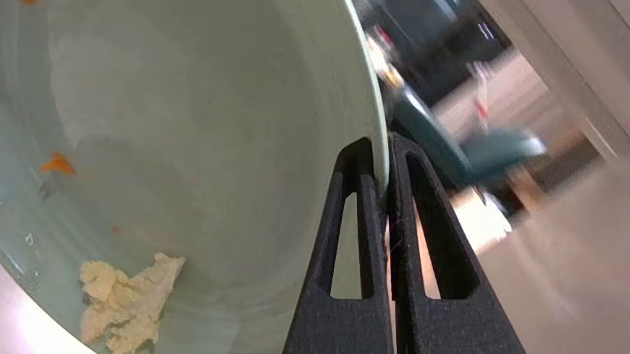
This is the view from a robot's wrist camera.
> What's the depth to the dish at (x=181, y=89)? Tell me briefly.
Approximately 18.0cm.
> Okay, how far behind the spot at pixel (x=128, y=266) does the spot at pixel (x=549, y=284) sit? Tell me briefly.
Roughly 31.7cm.
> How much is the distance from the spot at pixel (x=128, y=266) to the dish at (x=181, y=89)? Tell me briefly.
~8.5cm
